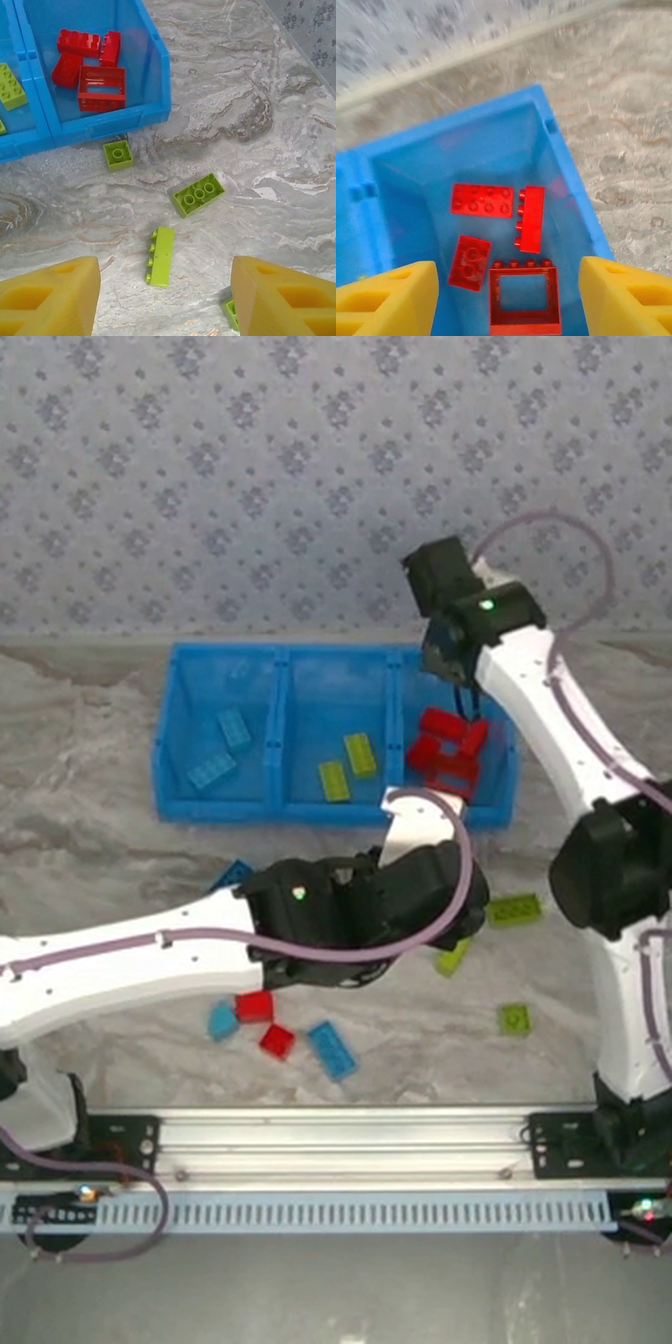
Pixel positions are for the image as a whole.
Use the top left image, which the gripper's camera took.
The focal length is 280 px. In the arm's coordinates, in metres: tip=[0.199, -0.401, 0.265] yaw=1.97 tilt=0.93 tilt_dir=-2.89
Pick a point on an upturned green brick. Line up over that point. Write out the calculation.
Upturned green brick: at (198, 194)
Spot straight below the gripper: (124, 296)
Error right in the image ≈ 0.088 m
Error up in the image ≈ 0.123 m
Image right, in the arm's axes = (cos(yaw), sin(yaw)) = (cos(1.97), sin(1.97)) = (-0.389, 0.921)
Image up, in the arm's axes = (-sin(yaw), cos(yaw)) = (-0.921, -0.389)
Move = error right · image right + error up · image up = 0.088 · (-0.389, 0.921) + 0.123 · (-0.921, -0.389) = (-0.148, 0.033) m
New position = tip + move = (0.199, -0.401) + (-0.148, 0.033) = (0.051, -0.368) m
Length of the move = √((-0.148)² + 0.033²) = 0.152 m
Lined up before the move (within 0.02 m)? 0.152 ≥ 0.02, so no
